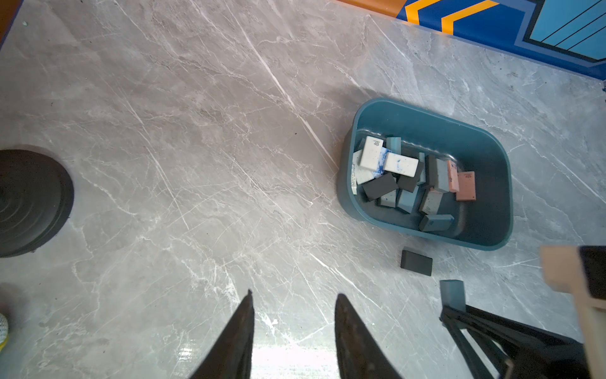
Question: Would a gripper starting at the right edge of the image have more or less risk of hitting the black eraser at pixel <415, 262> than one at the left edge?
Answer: more

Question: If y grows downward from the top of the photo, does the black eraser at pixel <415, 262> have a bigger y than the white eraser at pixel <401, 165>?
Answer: yes

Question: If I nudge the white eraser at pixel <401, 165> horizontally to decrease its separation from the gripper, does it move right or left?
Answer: left

